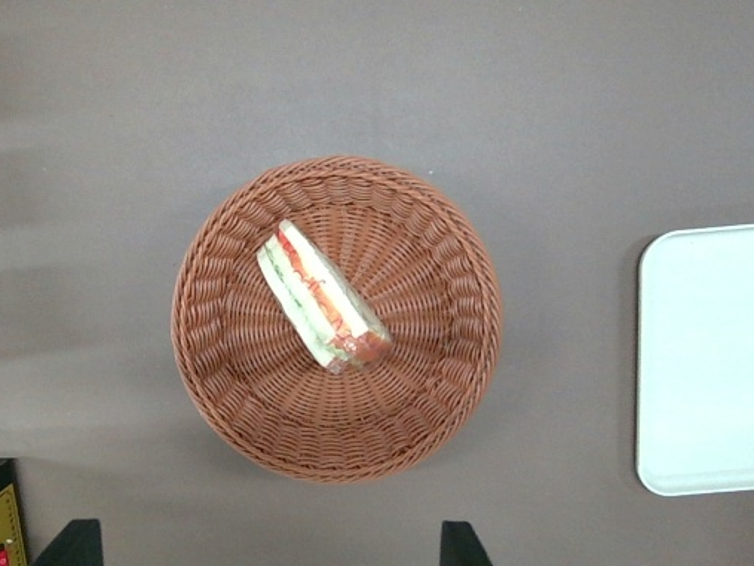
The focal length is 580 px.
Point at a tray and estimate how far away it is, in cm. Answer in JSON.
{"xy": [717, 360], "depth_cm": 56.1}
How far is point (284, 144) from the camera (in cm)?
53.8
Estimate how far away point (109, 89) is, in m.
0.534
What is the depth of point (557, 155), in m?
0.532
